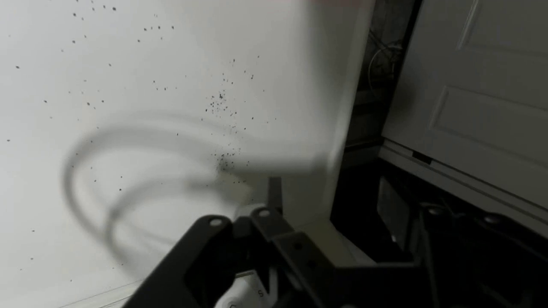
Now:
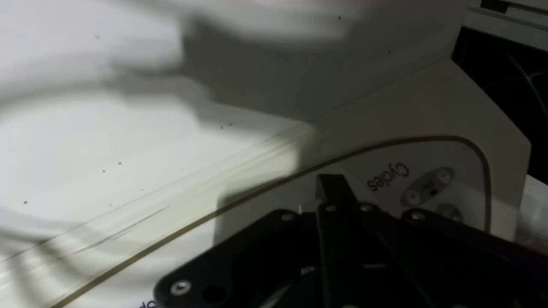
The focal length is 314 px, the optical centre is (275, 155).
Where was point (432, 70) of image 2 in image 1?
[315, 225]
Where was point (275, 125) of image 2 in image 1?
hidden
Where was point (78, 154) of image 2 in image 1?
[104, 258]
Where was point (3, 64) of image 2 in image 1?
[92, 218]
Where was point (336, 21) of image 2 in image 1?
[250, 201]
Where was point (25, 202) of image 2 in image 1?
[70, 280]
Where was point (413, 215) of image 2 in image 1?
on the gripper
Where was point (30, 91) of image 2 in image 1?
[97, 229]
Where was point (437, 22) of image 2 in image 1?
[315, 200]
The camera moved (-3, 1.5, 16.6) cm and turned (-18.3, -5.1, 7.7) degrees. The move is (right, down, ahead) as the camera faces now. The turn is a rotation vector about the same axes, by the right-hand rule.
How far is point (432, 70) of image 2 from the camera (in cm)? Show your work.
Match in image 1: (315, 225)
Lens distortion: small
Corrected for the turn = (315, 225) rotated by (18.3, 5.1, -7.7) degrees = (345, 116)
Parallax in x = 345 − 432 = -87 px
Pixels from centre = 345 − 275 = 70 px
Depth = (focal length × move right − pixels from centre × move ahead) ÷ parallax = (314 × (-3) − 70 × 16.6) ÷ (-87) = (-942 − 1162) ÷ (-87) = -2104 ÷ (-87) = 24.2 cm
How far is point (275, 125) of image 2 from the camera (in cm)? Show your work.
Match in image 1: hidden, so can't triangulate
Depth ≈ 19.1 cm
